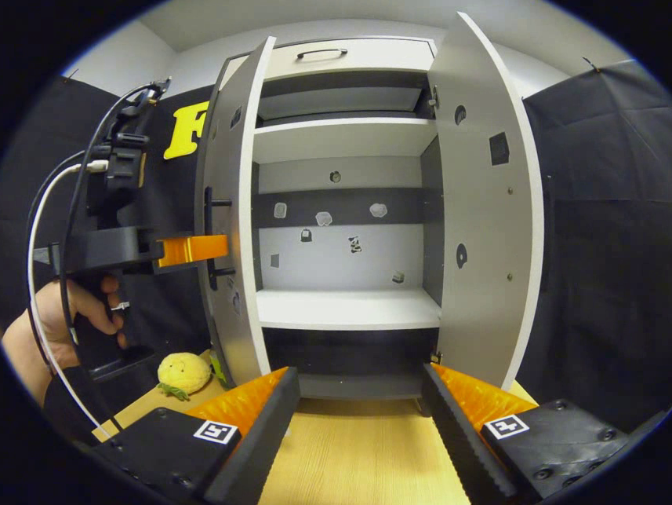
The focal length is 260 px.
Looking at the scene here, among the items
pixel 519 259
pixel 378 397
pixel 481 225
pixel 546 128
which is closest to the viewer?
pixel 519 259

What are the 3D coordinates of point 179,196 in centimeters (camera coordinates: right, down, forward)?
(-58.7, -23.5, 78.1)

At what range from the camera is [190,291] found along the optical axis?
0.800m

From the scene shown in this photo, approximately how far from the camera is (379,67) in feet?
1.358

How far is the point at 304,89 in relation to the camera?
0.527m

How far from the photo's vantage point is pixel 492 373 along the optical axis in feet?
0.723

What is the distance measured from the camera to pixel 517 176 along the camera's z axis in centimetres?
18.6

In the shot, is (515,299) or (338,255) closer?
(515,299)

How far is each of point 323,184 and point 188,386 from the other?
0.786 metres

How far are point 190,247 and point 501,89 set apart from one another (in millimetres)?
355

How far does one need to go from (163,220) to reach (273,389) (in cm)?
93.1

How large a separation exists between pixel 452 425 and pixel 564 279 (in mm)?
997

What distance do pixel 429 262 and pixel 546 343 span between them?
0.722 m

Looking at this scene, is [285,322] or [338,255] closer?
[285,322]

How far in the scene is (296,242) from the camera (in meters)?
0.735

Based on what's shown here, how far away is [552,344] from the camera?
2.161ft

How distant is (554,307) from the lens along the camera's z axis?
68.4 centimetres

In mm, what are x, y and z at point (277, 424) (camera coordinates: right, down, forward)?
(-32, 97, 96)

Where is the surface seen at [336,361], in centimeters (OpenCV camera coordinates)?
(-0.5, 33.8, 62.9)

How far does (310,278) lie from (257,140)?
462 mm

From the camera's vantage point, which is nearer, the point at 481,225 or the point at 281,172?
the point at 481,225

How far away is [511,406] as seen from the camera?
70 millimetres

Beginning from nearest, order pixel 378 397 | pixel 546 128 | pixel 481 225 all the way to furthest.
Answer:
pixel 481 225 → pixel 378 397 → pixel 546 128
